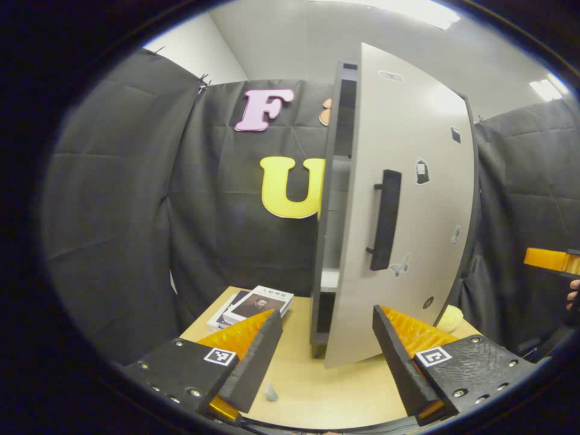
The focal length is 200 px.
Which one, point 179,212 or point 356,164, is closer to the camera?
point 356,164

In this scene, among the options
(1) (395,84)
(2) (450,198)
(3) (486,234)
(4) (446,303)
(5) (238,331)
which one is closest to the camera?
(5) (238,331)

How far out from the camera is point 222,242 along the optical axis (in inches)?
36.55

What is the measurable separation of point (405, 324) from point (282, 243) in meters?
0.821

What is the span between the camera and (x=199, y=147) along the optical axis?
891 millimetres

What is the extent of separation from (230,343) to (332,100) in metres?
0.478

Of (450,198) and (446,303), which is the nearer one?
(450,198)

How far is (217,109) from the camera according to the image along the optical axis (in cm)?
89.6

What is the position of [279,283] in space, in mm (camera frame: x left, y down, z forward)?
(64, 375, 931)

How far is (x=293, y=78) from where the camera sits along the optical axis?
2.969ft

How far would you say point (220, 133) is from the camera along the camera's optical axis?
90.0 cm

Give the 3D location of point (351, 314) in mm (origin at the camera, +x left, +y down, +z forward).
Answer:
(-97, 190, 280)

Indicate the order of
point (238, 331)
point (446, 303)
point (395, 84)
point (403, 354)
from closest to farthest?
point (403, 354) < point (238, 331) < point (395, 84) < point (446, 303)

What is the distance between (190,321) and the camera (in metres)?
0.912

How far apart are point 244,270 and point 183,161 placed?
0.723 m

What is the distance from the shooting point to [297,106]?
2.955 feet

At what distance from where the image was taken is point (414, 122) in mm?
237

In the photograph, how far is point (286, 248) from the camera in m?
0.905

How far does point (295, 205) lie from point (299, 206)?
0.022 meters

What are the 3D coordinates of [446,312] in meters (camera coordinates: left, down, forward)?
(-0.580, 0.428, 0.470)

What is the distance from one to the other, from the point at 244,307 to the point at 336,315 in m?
0.455

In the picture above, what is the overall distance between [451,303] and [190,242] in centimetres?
159.8
